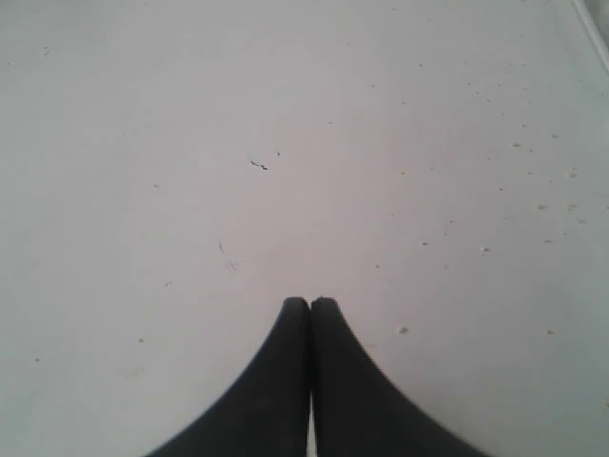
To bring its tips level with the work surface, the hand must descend 11 centimetres.
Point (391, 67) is 0 centimetres above the work surface.
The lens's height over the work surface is 22 centimetres.
